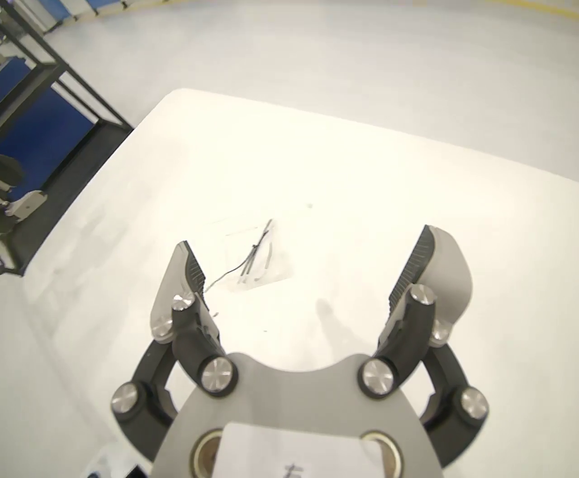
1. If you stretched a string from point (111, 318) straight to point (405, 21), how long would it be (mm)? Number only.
2436
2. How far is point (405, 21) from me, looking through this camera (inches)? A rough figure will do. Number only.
63
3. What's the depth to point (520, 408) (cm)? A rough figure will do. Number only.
19
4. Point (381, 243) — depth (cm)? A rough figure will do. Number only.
29
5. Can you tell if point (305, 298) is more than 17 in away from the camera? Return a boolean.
false
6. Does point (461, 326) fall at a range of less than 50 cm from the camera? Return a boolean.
true
